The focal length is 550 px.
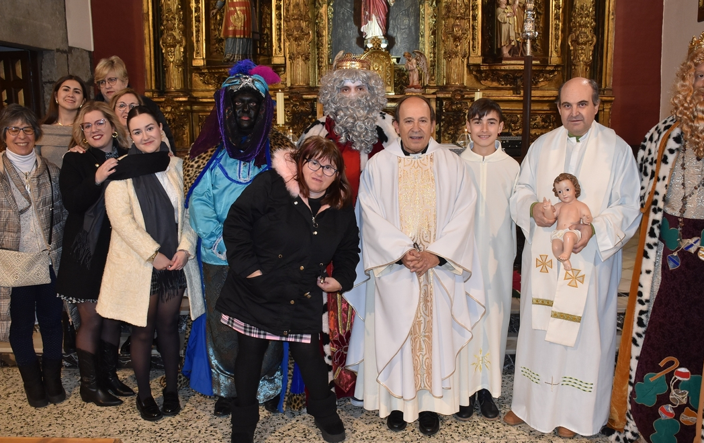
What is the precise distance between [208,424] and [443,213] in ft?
5.88

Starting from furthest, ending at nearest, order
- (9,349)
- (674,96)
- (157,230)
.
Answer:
1. (9,349)
2. (157,230)
3. (674,96)

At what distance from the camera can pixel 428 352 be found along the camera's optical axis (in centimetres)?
297

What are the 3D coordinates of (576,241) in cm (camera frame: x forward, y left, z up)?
(264, -108, -10)

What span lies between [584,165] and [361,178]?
1185 mm

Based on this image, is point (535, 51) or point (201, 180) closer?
point (201, 180)

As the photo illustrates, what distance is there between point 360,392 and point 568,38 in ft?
22.1

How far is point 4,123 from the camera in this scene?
321 centimetres

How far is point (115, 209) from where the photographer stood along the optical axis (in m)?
2.97

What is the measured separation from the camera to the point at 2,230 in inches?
129

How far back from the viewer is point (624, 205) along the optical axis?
2750 millimetres

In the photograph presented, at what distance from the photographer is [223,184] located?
9.83 ft

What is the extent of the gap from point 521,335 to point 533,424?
1.55 feet

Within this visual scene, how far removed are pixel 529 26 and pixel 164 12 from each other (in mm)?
5678

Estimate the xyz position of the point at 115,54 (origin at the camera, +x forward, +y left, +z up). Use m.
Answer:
(8.28, 3.49, 2.48)

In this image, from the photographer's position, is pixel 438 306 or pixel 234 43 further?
pixel 234 43

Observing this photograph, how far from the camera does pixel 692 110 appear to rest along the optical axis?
2498mm

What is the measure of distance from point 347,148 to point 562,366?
5.64 feet

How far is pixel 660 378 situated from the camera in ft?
8.78

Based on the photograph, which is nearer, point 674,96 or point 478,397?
point 674,96

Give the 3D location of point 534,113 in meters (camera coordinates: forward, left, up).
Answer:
(8.17, -2.73, 1.62)

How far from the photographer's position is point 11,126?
127 inches

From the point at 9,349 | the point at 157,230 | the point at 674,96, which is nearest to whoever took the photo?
the point at 674,96
